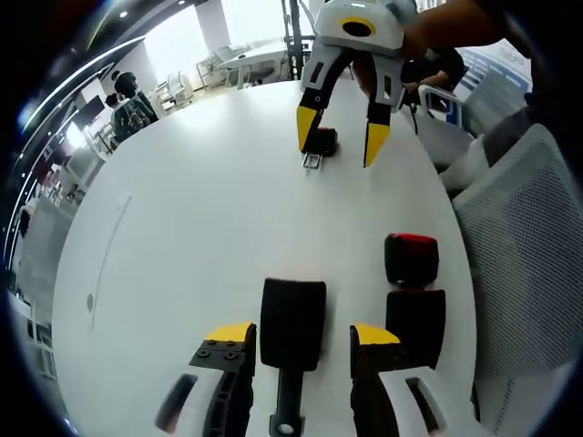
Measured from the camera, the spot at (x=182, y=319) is 16.7 cm away.
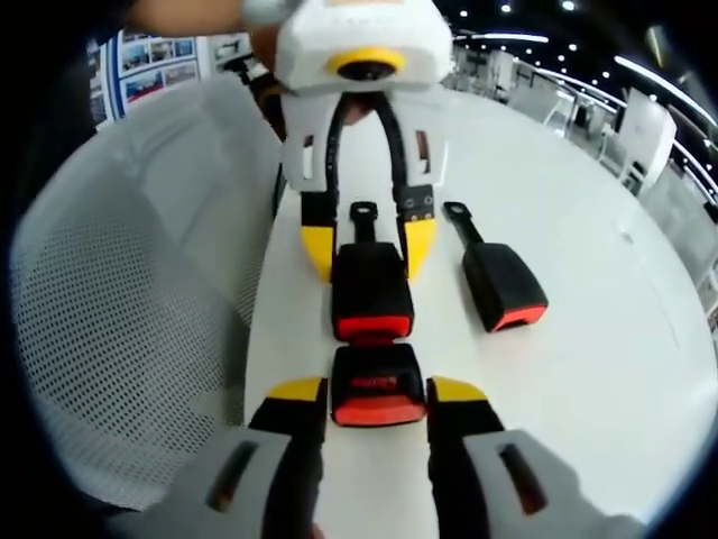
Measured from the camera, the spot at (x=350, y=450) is 11.0 cm away.
